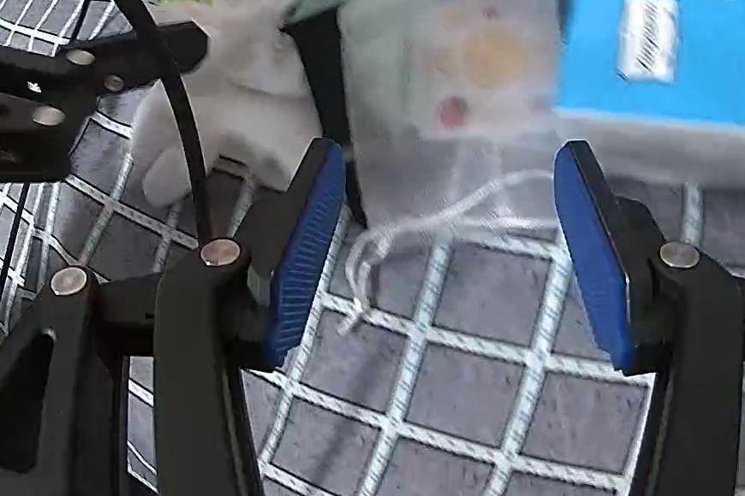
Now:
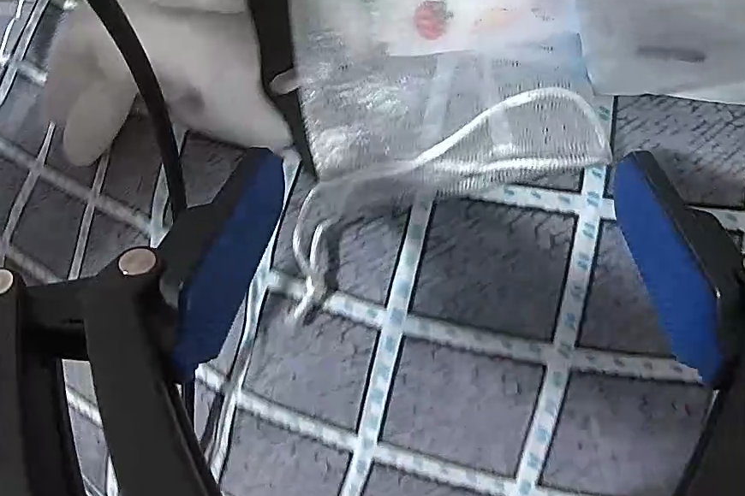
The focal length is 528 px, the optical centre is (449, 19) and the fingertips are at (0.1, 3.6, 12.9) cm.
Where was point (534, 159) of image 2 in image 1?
[525, 220]
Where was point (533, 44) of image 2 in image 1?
[529, 136]
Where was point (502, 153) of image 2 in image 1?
[502, 214]
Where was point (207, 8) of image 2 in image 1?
[279, 92]
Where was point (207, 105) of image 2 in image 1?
[278, 168]
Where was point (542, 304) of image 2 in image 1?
[525, 320]
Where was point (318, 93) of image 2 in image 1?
[368, 164]
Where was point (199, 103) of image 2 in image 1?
[271, 166]
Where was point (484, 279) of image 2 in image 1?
[485, 302]
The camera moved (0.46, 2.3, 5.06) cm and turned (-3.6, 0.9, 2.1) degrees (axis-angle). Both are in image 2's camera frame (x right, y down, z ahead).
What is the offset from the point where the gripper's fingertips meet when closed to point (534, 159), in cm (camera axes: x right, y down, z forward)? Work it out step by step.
Match in image 1: (525, 220)
Lens distortion: too large to triangulate
Estimated depth ~ 11.7 cm
Right of the camera = (x - centre x) * depth / focal length = (534 - 449) * 11.7 / 528 = 1.9 cm
Down from the camera = (y - centre y) * depth / focal length = (159 - 19) * 11.7 / 528 = 3.1 cm
Offset = (right, down, depth) - fingertips = (1.9, 3.1, 11.7) - (0.1, 3.6, 12.9) = (1.8, -0.5, -1.2) cm
Between the fingers? yes
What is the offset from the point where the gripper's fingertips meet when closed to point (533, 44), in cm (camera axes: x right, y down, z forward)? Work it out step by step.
Match in image 1: (529, 136)
Lens distortion: small
With the camera's turn undone = (529, 136) rotated by (3.6, -0.9, -2.1) degrees = (523, 99)
Shift in y = 99 - 44 = 55 px
Pixels from centre = 99 - 19 = 80 px
Depth = (focal length * move down - pixels from centre * move ahead) / shift = (528 * 2.3 - 80 * 5.06) / 55 = (1214.4 - 404.8) / 55 = 809.6 / 55 = 14.7 cm
Right of the camera = (x - centre x) * depth / focal length = (533 - 449) * 14.7 / 528 = 2.3 cm
Down from the camera = (y - centre y) * depth / focal length = (44 - 19) * 14.7 / 528 = 0.7 cm
Offset = (right, down, depth) - fingertips = (2.3, 0.7, 14.7) - (0.1, 3.6, 12.9) = (2.2, -2.9, 1.8) cm
Between the fingers? no
